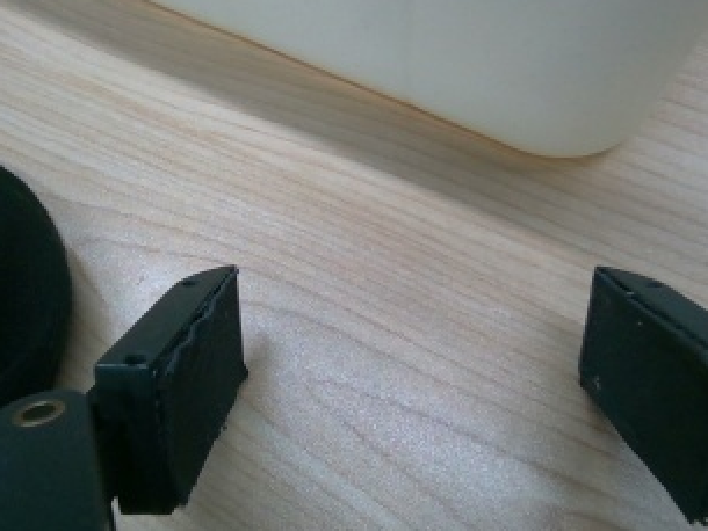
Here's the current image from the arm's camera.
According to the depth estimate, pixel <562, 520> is 0.090 m from the camera.
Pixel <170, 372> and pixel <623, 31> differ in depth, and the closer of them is pixel <170, 372>.
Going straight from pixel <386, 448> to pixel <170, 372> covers 0.049 m.
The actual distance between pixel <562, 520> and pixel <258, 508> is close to 0.055 m.
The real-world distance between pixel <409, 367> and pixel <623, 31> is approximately 0.075 m.
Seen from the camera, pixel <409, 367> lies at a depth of 0.105 m.
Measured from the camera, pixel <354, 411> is 0.101 m away.
